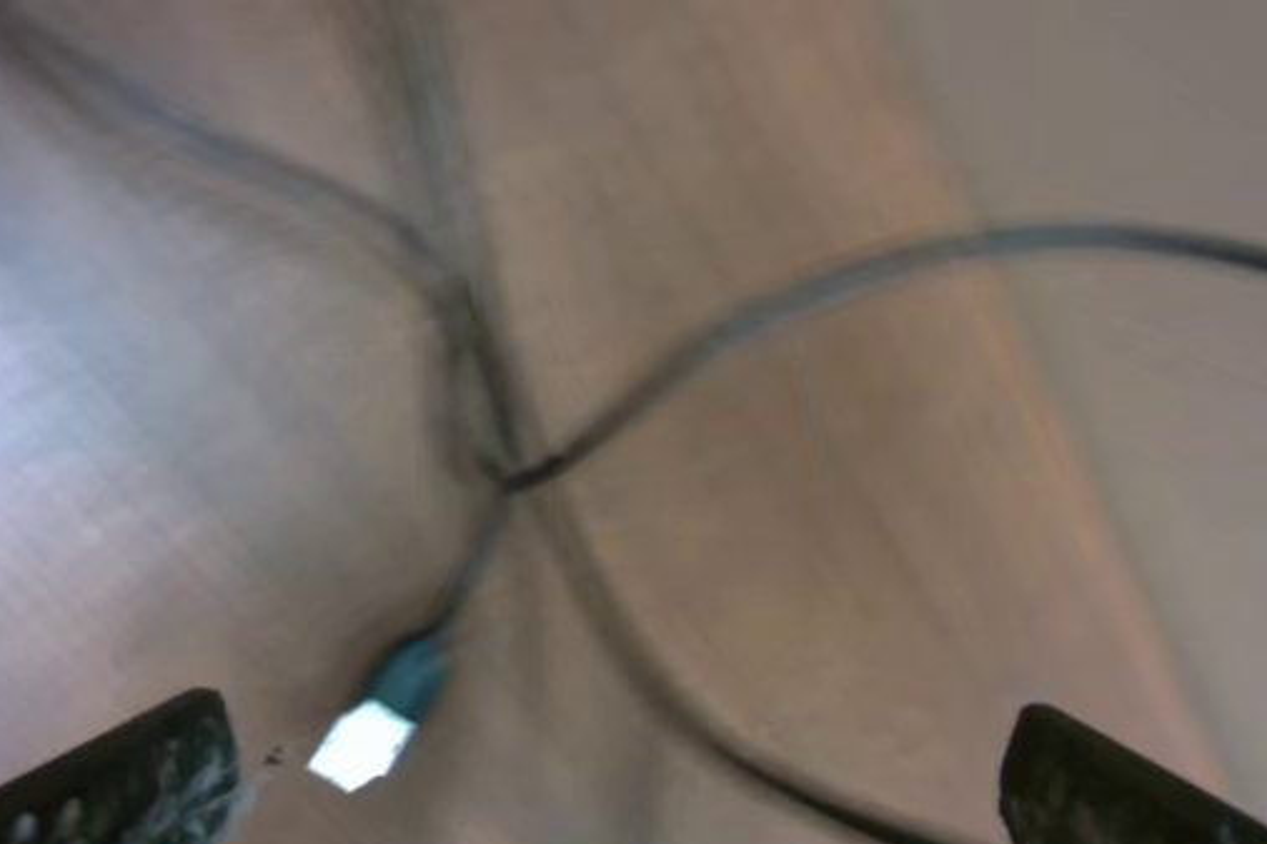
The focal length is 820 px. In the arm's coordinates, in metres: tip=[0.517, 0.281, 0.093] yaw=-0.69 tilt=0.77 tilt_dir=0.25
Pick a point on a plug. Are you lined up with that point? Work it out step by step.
Plug: pixel (369, 735)
Going straight down, the gripper lands at: (397, 655)
Error right in the image ≈ -0.005 m
Error up in the image ≈ -0.017 m
Image right, in the arm's axes = (cos(yaw), sin(yaw)) = (cos(-0.69), sin(-0.69)) = (0.771, -0.637)
Image up, in the arm's axes = (-sin(yaw), cos(yaw)) = (0.637, 0.771)
Move = error right × image right + error up × image up = -0.005 × (0.771, -0.637) + (-0.017) × (0.637, 0.771) = (-0.015, -0.010) m
New position = tip + move = (0.517, 0.281) + (-0.015, -0.010) = (0.502, 0.271) m
Length of the move = √((-0.015)² + (-0.010)²) = 0.018 m
Lined up (within 0.02 m)? 0.018 < 0.02, so yes
